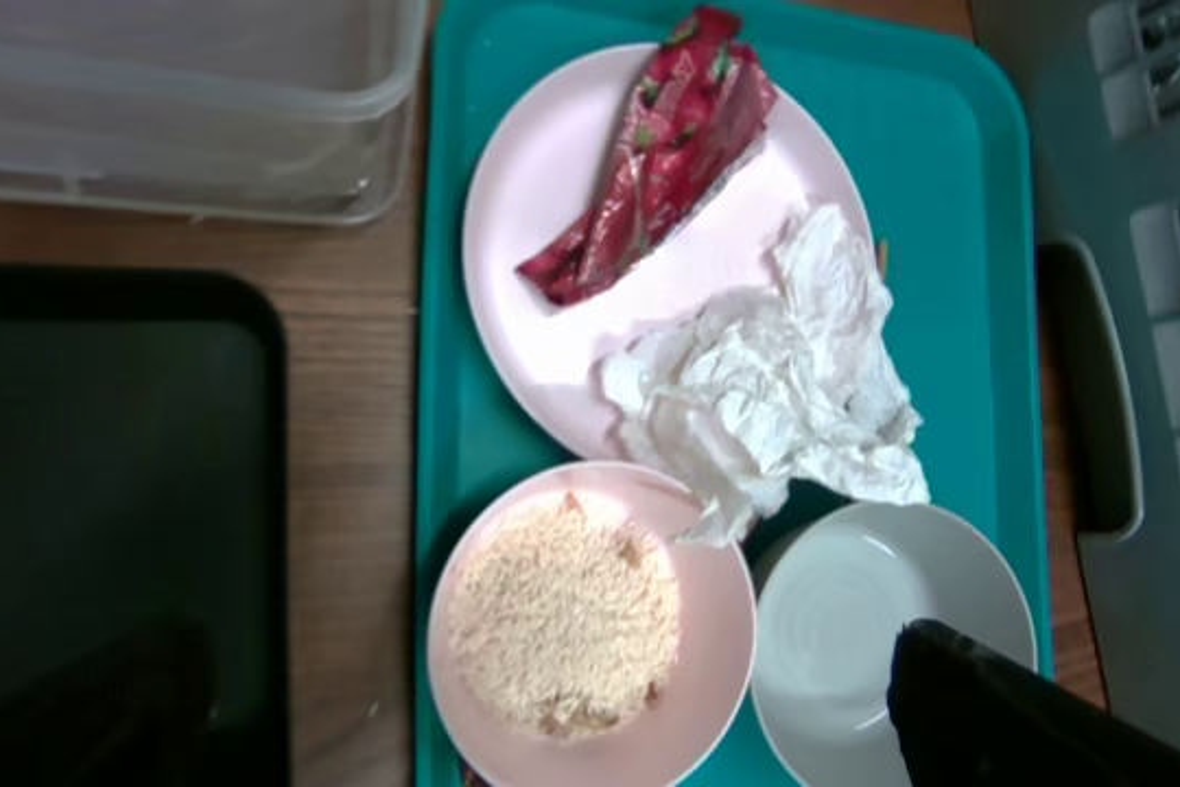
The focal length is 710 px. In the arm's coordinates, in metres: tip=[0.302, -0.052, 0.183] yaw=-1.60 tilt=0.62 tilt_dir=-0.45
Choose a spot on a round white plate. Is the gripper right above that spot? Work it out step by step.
Round white plate: pixel (540, 162)
Where the gripper would land: (419, 529)
Gap right in the image ≈ 0.044 m
Gap up in the image ≈ 0.146 m
Image right, in the arm's axes = (cos(yaw), sin(yaw)) = (cos(-1.60), sin(-1.60)) = (-0.029, -1.000)
Image up, in the arm's axes = (-sin(yaw), cos(yaw)) = (1.000, -0.029)
Move = gap right * image right + gap up * image up = 0.044 * (-0.029, -1.000) + 0.146 * (1.000, -0.029) = (0.145, -0.048) m
Goal = tip + move = (0.302, -0.052) + (0.145, -0.048) = (0.447, -0.100) m
Distance to move = sqrt(0.145^2 + (-0.048)^2) = 0.153 m
Lined up (within 0.02 m)? 0.153 >= 0.02, so no
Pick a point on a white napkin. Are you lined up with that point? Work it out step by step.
White napkin: pixel (759, 394)
Where the gripper would land: (419, 529)
Gap right in the image ≈ 0.133 m
Gap up in the image ≈ 0.054 m
Image right, in the arm's axes = (cos(yaw), sin(yaw)) = (cos(-1.60), sin(-1.60)) = (-0.029, -1.000)
Image up, in the arm's axes = (-sin(yaw), cos(yaw)) = (1.000, -0.029)
Move = gap right * image right + gap up * image up = 0.133 * (-0.029, -1.000) + 0.054 * (1.000, -0.029) = (0.050, -0.135) m
Goal = tip + move = (0.302, -0.052) + (0.050, -0.135) = (0.352, -0.187) m
Distance to move = sqrt(0.050^2 + (-0.135)^2) = 0.144 m
Lined up (within 0.02 m)? 0.144 >= 0.02, so no
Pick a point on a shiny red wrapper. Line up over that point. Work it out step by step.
Shiny red wrapper: pixel (700, 101)
Where the gripper would land: (419, 529)
Gap right in the image ≈ 0.103 m
Gap up in the image ≈ 0.170 m
Image right, in the arm's axes = (cos(yaw), sin(yaw)) = (cos(-1.60), sin(-1.60)) = (-0.029, -1.000)
Image up, in the arm's axes = (-sin(yaw), cos(yaw)) = (1.000, -0.029)
Move = gap right * image right + gap up * image up = 0.103 * (-0.029, -1.000) + 0.170 * (1.000, -0.029) = (0.167, -0.108) m
Goal = tip + move = (0.302, -0.052) + (0.167, -0.108) = (0.469, -0.160) m
Distance to move = sqrt(0.167^2 + (-0.108)^2) = 0.199 m
Lined up already (within 0.02 m)? 0.199 >= 0.02, so no
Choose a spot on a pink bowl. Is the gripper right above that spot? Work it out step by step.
Pink bowl: pixel (652, 753)
Where the gripper would land: (419, 529)
Gap right in the image ≈ 0.085 m
Gap up in the image ≈ -0.082 m
Image right, in the arm's axes = (cos(yaw), sin(yaw)) = (cos(-1.60), sin(-1.60)) = (-0.029, -1.000)
Image up, in the arm's axes = (-sin(yaw), cos(yaw)) = (1.000, -0.029)
Move = gap right * image right + gap up * image up = 0.085 * (-0.029, -1.000) + (-0.082) * (1.000, -0.029) = (-0.084, -0.083) m
Goal = tip + move = (0.302, -0.052) + (-0.084, -0.083) = (0.218, -0.135) m
Distance to move = sqrt((-0.084)^2 + (-0.083)^2) = 0.118 m
Lined up (within 0.02 m)? 0.118 >= 0.02, so no
